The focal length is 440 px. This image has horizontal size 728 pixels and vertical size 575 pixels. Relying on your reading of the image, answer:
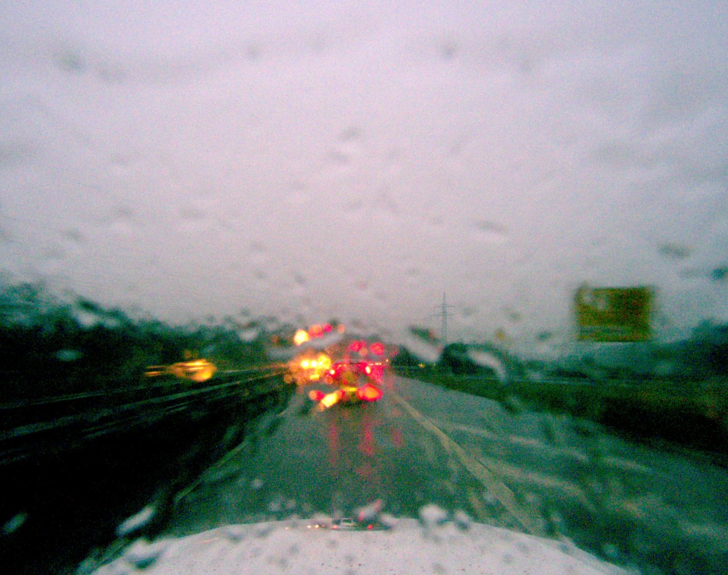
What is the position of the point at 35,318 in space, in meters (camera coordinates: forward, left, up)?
(22.70, 17.70, -1.64)

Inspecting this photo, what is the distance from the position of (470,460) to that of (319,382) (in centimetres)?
714

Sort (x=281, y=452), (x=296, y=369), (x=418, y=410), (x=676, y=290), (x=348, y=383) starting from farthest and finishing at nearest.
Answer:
(x=296, y=369), (x=676, y=290), (x=348, y=383), (x=418, y=410), (x=281, y=452)

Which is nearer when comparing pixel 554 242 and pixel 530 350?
pixel 554 242

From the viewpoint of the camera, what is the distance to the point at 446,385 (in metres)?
22.9

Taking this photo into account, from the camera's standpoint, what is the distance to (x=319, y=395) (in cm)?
1260

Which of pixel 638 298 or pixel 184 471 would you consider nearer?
pixel 184 471

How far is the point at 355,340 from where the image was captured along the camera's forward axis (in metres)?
13.1

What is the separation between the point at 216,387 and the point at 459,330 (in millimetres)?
10742

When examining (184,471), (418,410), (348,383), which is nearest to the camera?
(184,471)

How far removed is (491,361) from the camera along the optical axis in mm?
17313

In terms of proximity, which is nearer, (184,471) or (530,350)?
(184,471)

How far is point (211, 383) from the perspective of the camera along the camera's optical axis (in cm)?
933

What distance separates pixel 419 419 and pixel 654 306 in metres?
9.39

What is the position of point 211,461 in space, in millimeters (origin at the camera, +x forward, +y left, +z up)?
(5892, 2204, -2461)

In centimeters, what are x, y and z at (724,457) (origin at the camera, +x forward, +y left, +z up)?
(715, -595, -280)

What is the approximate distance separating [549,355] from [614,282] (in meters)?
3.04

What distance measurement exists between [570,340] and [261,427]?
419 inches

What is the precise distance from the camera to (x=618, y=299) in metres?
14.6

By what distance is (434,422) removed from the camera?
9546mm

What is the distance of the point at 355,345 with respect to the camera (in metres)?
13.0

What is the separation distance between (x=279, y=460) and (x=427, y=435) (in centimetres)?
336

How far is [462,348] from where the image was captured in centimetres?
1766
